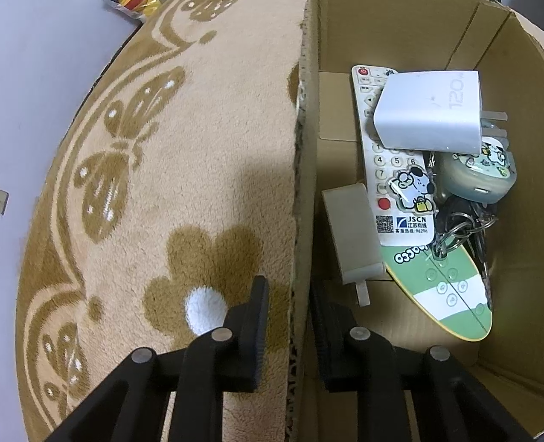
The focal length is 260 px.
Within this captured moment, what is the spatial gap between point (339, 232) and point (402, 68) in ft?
0.510

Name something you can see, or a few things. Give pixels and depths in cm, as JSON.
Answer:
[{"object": "grey block", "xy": [353, 243], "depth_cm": 12.5}, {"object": "small cartoon case", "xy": [479, 173], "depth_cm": 11.4}, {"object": "cardboard box", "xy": [304, 176], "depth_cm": 6.8}, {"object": "white remote", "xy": [381, 160], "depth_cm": 15.0}, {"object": "green-and-white remote", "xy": [445, 292], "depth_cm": 14.1}, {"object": "white charger", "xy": [429, 110], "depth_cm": 11.3}]

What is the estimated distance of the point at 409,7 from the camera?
0.110 m

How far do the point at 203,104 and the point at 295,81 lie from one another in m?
0.083

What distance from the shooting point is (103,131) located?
248 millimetres

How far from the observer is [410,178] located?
14.2 centimetres

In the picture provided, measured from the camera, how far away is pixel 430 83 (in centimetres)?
11.6

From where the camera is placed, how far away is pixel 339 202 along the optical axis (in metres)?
0.131

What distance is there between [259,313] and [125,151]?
0.223m

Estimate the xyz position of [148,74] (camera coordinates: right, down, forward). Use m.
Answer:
(-0.151, -0.173, 0.255)

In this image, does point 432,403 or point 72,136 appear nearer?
point 432,403

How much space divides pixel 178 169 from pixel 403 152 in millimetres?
169

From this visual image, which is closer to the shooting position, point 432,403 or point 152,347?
point 432,403

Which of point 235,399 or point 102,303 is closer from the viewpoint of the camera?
point 235,399

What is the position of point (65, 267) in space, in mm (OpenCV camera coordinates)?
(-228, 52, 219)

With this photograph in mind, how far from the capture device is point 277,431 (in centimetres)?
14.6

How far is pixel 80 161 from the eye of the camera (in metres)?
0.246

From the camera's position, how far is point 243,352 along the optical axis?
0.073m
